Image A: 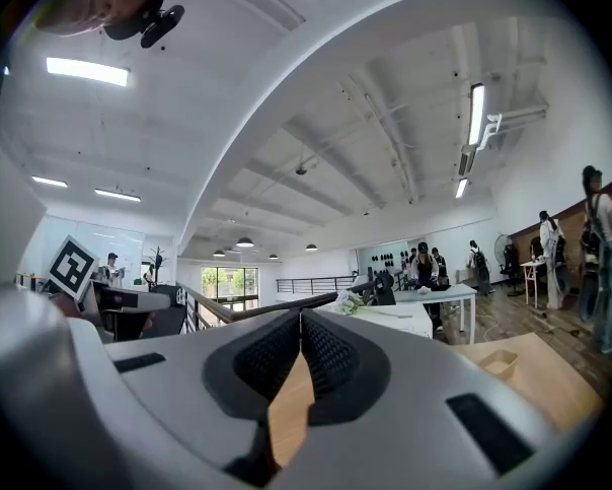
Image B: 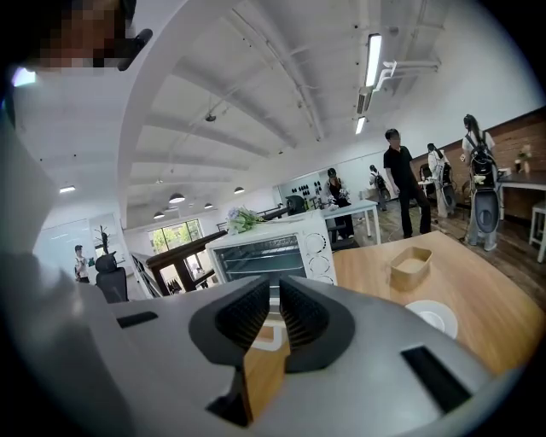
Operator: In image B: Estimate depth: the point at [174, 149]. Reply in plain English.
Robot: The range from the camera to the point at [174, 149] is 3.23m.
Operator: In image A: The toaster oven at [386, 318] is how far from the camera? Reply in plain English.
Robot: Relative to the camera, the toaster oven at [386, 318] sits at a depth of 0.49m.
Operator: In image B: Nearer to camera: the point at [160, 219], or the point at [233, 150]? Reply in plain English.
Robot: Looking at the point at [160, 219] and the point at [233, 150], what sits nearer the lens is the point at [233, 150].
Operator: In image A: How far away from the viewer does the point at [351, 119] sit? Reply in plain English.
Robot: Along the camera's viewing axis, the point at [351, 119] is 2.09m out.
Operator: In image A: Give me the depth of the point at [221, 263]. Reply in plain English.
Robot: The estimated depth of the point at [221, 263] from the camera is 7.07m.
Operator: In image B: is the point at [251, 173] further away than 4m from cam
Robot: Yes.
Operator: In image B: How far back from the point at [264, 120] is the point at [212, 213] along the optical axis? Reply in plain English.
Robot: Depth-wise, the point at [212, 213] exceeds the point at [264, 120] by 4.11m.
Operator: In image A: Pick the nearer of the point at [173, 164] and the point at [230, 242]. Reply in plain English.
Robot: Comparing the point at [173, 164] with the point at [230, 242], the nearer to the camera is the point at [173, 164].
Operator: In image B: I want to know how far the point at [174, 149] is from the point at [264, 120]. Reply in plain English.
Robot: From the point at [174, 149] to the point at [264, 120] it is 3.02m.
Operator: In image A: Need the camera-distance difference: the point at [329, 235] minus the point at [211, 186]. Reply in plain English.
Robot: The depth of the point at [329, 235] exceeds that of the point at [211, 186] by 5.65m.
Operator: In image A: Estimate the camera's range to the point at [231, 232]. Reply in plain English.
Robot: Relative to the camera, the point at [231, 232] sits at a depth of 6.93m.
